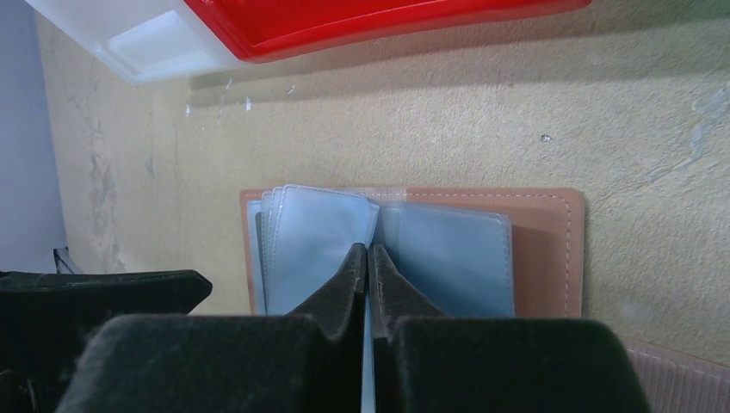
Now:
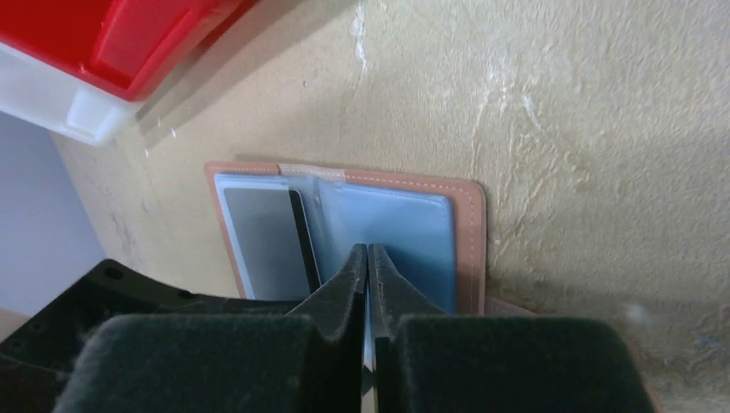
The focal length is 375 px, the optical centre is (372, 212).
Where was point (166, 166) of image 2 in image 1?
[213, 137]
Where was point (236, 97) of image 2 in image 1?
[392, 105]
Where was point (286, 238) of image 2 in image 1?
hidden
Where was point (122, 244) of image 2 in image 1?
[92, 191]
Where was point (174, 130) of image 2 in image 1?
[250, 102]
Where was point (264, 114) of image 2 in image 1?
[436, 145]
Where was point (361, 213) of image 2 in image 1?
hidden
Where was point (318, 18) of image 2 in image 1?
[630, 65]
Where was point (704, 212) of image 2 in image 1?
out of view
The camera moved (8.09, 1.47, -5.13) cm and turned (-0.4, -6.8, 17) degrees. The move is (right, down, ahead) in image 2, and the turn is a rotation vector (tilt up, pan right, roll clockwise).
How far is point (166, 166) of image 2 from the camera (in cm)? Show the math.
Same point in image 1: (213, 137)
Lens distortion: small
Without the rotation = (213, 137) rotated by (0.4, 6.8, -17) degrees = (248, 179)
Disparity in x = 248 − 166 = 82 px
Pixels from centre = 248 − 372 = -124 px
Depth = (focal length × move right − pixels from centre × move ahead) / disparity = (375 × 8.09 − (-124) × (-5.13)) / 82 = (3033.75 − 636.12) / 82 = 2397.63 / 82 = 29.2 cm
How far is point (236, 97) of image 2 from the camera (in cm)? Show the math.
Same point in image 1: (392, 105)
Lens distortion: small
Without the rotation = (392, 105) rotated by (0.4, 6.8, -17) degrees = (403, 94)
Disparity in x = 403 − 236 = 167 px
Pixels from centre = 403 − 372 = 31 px
Depth = (focal length × move right − pixels from centre × move ahead) / disparity = (375 × 8.09 − 31 × (-5.13)) / 167 = (3033.75 − (-159.03)) / 167 = 3192.78 / 167 = 19.1 cm
